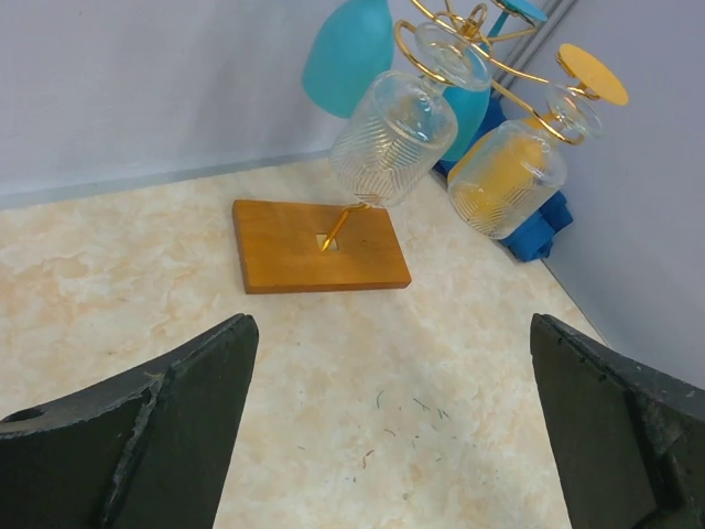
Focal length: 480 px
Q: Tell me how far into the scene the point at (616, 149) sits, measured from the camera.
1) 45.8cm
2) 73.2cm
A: 2
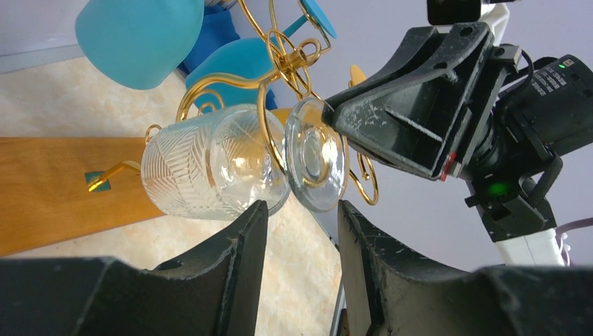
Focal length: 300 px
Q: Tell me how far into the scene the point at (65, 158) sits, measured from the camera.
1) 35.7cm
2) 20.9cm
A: 1
